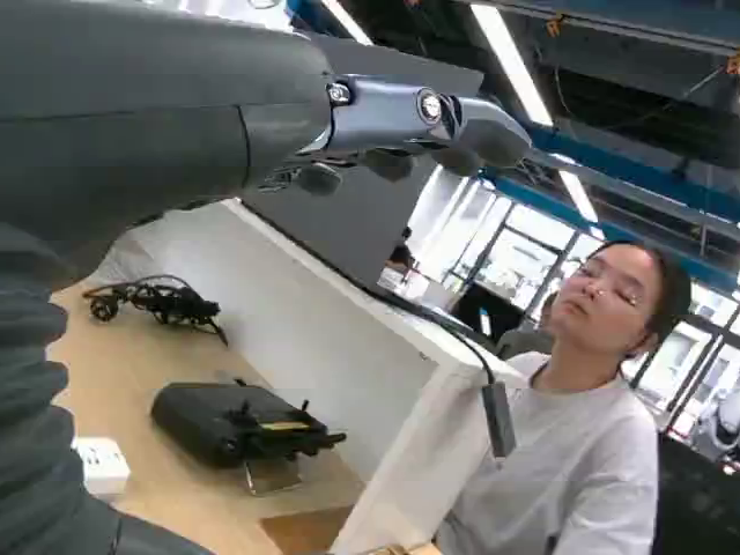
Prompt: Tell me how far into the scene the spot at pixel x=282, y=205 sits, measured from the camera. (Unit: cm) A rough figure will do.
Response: 63 centimetres

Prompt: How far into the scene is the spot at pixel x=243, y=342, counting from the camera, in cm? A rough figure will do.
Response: 89 centimetres

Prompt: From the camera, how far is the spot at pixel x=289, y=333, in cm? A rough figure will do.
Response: 84 centimetres

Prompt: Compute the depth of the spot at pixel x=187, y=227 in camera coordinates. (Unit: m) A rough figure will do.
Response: 1.09 metres

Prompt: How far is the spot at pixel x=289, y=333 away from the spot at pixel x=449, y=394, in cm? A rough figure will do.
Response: 43 centimetres

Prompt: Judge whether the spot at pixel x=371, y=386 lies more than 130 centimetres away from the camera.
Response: no

